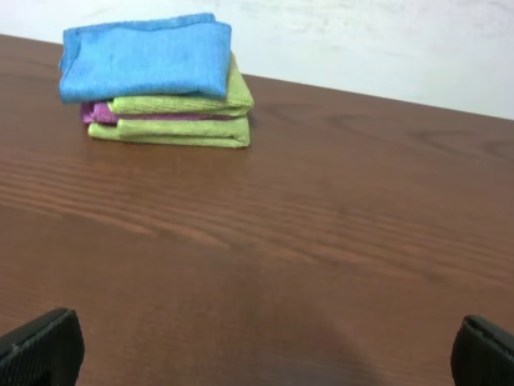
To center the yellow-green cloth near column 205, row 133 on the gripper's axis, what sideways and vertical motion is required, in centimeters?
6.3 cm left / 6.3 cm down.

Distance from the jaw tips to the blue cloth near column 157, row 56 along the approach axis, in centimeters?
35.4 cm.

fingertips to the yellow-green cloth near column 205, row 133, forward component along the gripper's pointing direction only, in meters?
0.341 m.

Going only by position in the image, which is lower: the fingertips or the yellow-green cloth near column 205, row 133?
The fingertips.

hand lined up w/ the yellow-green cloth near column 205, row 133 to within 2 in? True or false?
False.

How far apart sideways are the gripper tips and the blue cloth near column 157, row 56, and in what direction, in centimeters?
10.8 cm left.

